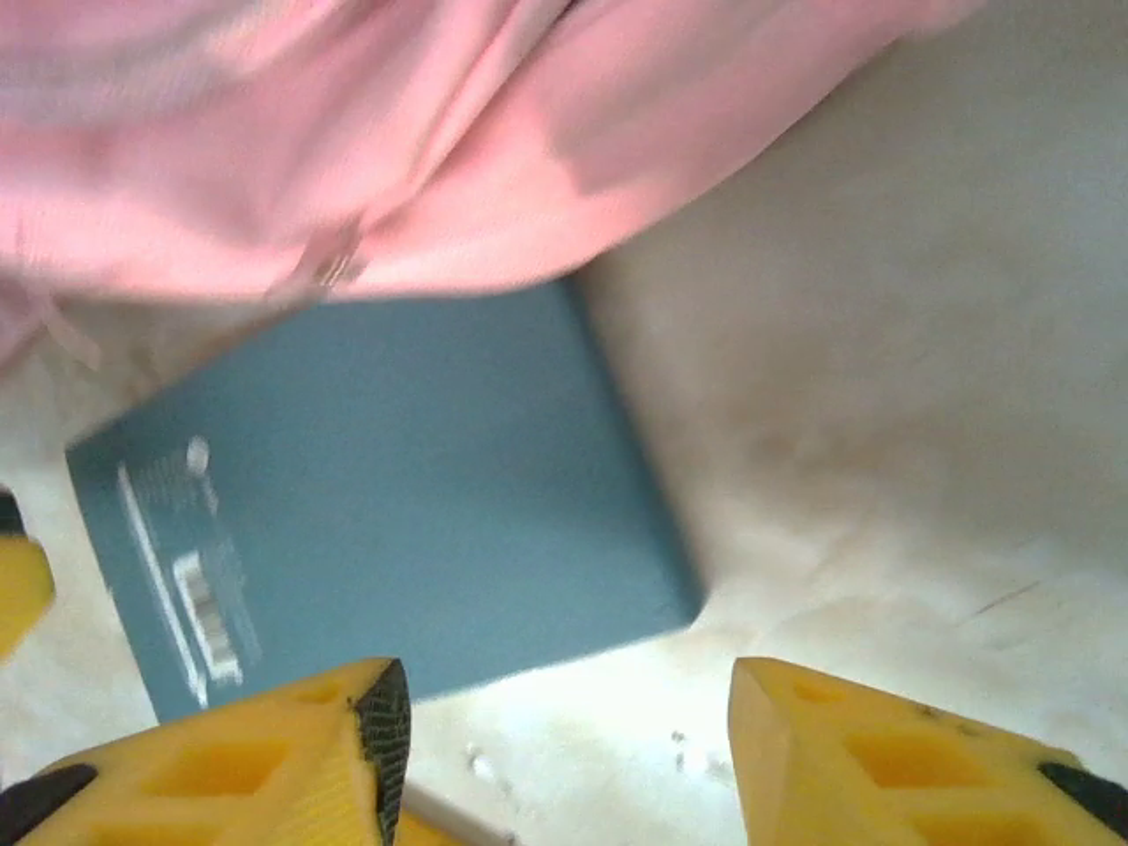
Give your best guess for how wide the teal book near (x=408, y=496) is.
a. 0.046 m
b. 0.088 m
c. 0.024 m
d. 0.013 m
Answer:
b. 0.088 m
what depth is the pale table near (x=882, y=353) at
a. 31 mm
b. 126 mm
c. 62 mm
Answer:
b. 126 mm
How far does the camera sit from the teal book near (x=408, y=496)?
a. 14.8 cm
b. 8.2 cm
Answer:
a. 14.8 cm
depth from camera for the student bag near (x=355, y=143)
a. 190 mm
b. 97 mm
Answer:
b. 97 mm
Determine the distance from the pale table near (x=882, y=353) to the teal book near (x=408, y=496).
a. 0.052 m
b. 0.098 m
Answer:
b. 0.098 m
